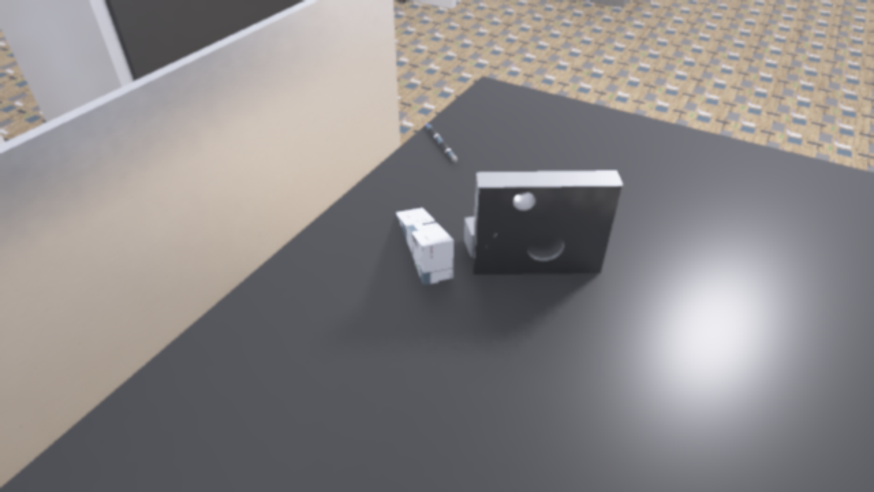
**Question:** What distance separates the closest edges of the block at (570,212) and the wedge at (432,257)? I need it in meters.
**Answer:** 0.03

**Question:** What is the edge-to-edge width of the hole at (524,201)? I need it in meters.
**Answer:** 0.03

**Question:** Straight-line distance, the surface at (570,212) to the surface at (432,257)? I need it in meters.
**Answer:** 0.20

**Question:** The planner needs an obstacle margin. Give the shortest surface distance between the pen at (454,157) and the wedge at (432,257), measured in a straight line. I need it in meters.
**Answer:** 0.15

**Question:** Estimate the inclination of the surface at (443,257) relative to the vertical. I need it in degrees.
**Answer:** 0

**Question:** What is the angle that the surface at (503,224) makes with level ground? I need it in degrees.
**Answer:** 90

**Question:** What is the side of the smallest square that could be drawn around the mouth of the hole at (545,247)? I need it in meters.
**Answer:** 0.05

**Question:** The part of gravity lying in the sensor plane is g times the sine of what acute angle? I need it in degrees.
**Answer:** 49

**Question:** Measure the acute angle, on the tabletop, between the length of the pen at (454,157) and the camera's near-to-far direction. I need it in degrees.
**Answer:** 22

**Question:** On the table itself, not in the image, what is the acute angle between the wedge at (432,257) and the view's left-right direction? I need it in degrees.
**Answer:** 74

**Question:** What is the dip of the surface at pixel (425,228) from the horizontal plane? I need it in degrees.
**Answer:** 23

